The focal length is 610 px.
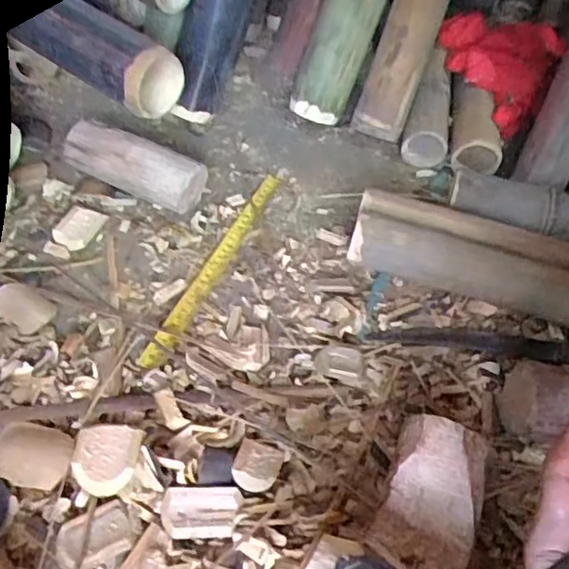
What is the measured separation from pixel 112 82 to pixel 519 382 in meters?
0.425

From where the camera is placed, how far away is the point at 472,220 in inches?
24.57

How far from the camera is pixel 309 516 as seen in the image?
451 mm

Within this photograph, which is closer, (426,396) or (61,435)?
(61,435)

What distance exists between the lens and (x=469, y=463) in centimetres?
43.1

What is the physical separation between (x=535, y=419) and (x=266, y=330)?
9.51 inches

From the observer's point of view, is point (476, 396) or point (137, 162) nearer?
point (476, 396)

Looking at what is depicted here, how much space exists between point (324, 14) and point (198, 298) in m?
0.373

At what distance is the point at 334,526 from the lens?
450 millimetres

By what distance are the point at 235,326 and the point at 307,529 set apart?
0.656 ft

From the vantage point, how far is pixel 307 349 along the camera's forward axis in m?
0.562

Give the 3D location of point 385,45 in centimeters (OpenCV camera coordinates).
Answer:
(11.6, -27.4, 69.8)

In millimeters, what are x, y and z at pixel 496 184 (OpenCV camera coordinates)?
(228, -108, 654)

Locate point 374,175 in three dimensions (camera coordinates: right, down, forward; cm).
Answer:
(10.8, -13.1, 73.2)

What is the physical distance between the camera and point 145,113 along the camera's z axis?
1.731ft

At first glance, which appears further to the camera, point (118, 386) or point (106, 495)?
point (118, 386)

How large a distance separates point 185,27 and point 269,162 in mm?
182

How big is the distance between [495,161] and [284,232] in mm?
273

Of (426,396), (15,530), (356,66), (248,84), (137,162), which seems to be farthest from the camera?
(248,84)

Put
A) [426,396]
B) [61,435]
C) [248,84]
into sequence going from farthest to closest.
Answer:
[248,84]
[426,396]
[61,435]

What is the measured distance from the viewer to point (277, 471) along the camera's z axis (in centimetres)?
47.4

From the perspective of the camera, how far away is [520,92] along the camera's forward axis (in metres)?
0.766

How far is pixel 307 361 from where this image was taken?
0.554m
